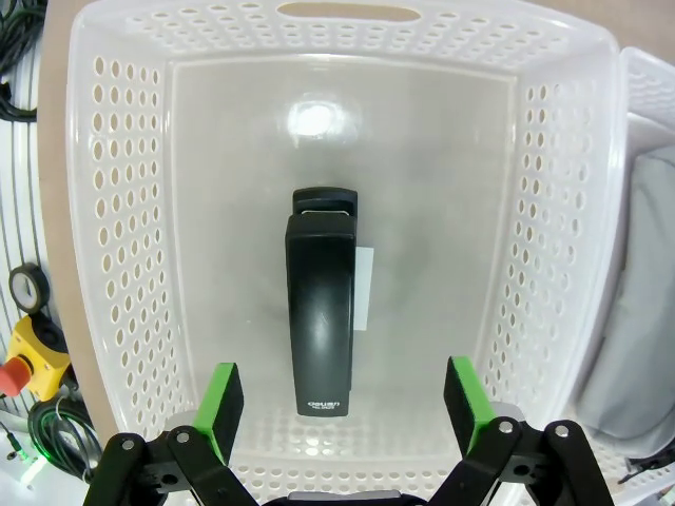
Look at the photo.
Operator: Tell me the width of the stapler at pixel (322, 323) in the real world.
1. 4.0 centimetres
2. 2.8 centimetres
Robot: 2
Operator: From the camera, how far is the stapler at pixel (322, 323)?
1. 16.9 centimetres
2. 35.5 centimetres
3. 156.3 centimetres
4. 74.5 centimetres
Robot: 1
